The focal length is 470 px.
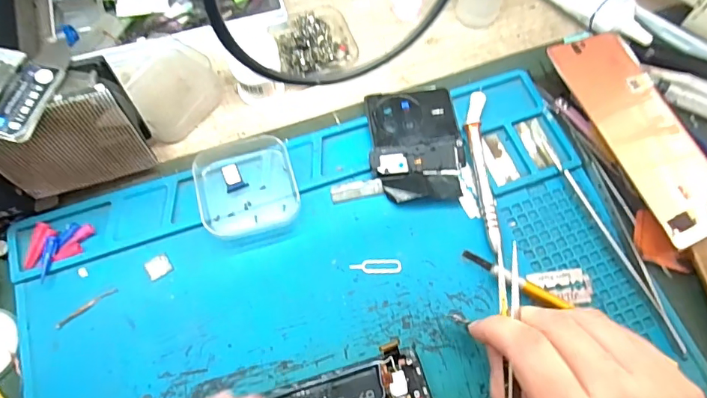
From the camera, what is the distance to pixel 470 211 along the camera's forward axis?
1.039 ft

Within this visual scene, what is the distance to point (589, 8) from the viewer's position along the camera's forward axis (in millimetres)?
366

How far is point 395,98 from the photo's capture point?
0.342 m

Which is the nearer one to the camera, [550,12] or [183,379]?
[183,379]

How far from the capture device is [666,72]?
1.169 ft

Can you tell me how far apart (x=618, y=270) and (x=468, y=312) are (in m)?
0.102

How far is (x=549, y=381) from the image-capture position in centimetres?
20.4

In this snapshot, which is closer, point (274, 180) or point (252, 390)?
point (252, 390)

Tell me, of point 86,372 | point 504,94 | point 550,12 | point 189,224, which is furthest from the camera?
point 550,12

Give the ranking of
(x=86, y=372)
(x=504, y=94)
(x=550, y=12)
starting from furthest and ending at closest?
1. (x=550, y=12)
2. (x=504, y=94)
3. (x=86, y=372)

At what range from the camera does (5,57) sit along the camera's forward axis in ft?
0.824

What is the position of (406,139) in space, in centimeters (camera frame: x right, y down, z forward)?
(3.7, -4.2, 33.1)

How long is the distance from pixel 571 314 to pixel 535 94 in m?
0.182

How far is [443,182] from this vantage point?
0.321 metres

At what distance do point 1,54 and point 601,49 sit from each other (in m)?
0.384

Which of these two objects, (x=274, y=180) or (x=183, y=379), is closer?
(x=183, y=379)

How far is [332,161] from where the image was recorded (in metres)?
0.328

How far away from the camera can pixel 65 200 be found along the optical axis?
31.2 cm

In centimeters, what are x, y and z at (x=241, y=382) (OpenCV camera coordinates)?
(-6.5, 10.6, 27.2)

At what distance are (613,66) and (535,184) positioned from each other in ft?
0.354

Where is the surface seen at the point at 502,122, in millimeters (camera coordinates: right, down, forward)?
(108, -56, 342)

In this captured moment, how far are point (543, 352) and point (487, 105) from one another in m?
0.194

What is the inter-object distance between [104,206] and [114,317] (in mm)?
75
